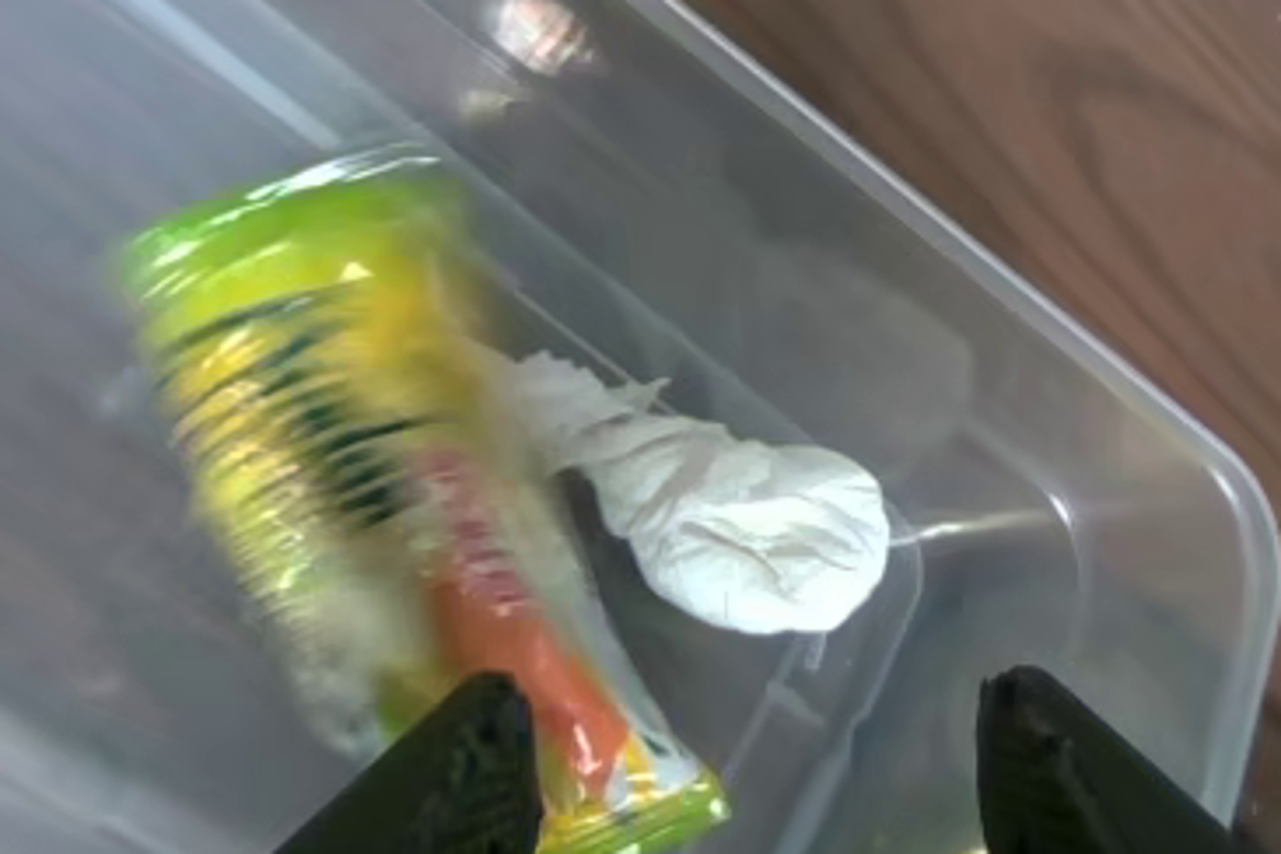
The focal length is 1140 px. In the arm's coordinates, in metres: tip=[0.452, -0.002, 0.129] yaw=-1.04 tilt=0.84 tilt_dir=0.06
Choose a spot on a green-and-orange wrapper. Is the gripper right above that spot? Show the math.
Green-and-orange wrapper: at (383, 516)
Where the gripper would land: (422, 676)
Error right in the image ≈ -0.013 m
Error up in the image ≈ 0.027 m
Image right, in the arm's axes = (cos(yaw), sin(yaw)) = (cos(-1.04), sin(-1.04)) = (0.506, -0.862)
Image up, in the arm's axes = (-sin(yaw), cos(yaw)) = (0.862, 0.506)
Move = error right × image right + error up × image up = -0.013 × (0.506, -0.862) + 0.027 × (0.862, 0.506) = (0.017, 0.025) m
Target = tip + move = (0.452, -0.002) + (0.017, 0.025) = (0.469, 0.023) m
Length of the move = √(0.017² + 0.025²) = 0.030 m
Lined up (within 0.02 m)? 0.030 ≥ 0.02, so no
